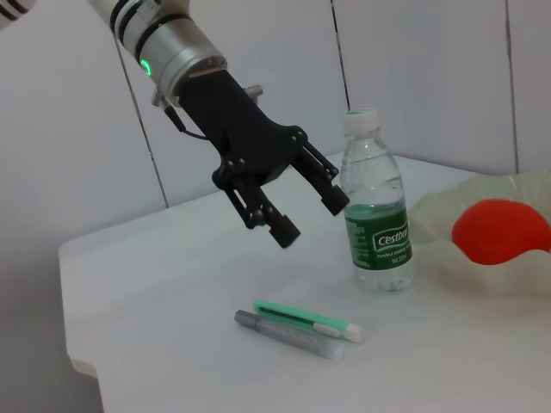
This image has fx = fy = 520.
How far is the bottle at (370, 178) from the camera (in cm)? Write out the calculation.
Real size ≈ 17.7 cm
Edge pixels: (361, 110), (386, 291)
Size in the image = √((386 − 361)² + (291 − 110)²) = 183 px
Distance = focal length × real size ÷ size in the image = 520 × 17.7 ÷ 183 = 50.3 cm
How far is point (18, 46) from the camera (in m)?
0.81
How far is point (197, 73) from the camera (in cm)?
40.9
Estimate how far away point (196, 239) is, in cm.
77.3
